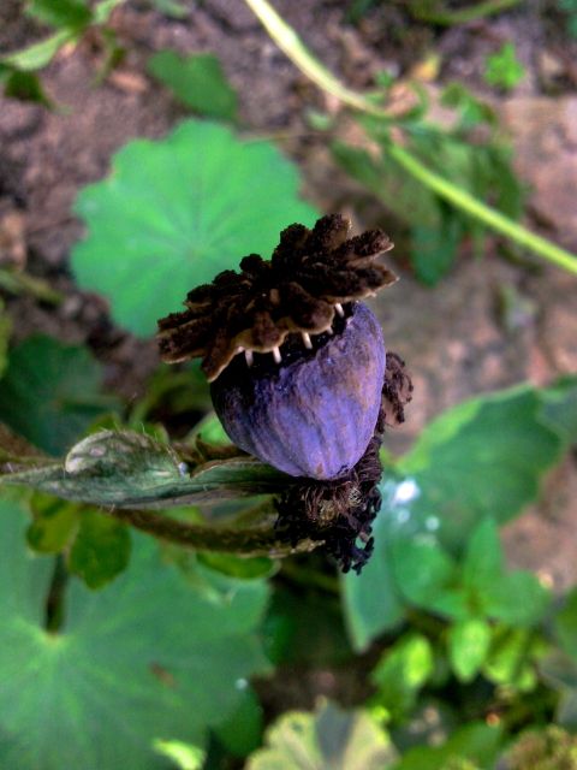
[request] 50 mm: is the poppy seed pod at <303, 375> wider than that? Answer yes or no.
[reply] No.
[request] depth from camera for the poppy seed pod at <303, 375>
I need it in millimetres. Digits only.
[reply] 138
[request] Looking at the picture, what's the actual width of the purple seed capsule at <308, 398>? I need it in millimetres. Digits only.
[reply] 19
[request] Next: overall length of the spiky crown of capsule at <277, 296>. I need it in millimetres. Digits only.
[reply] 28
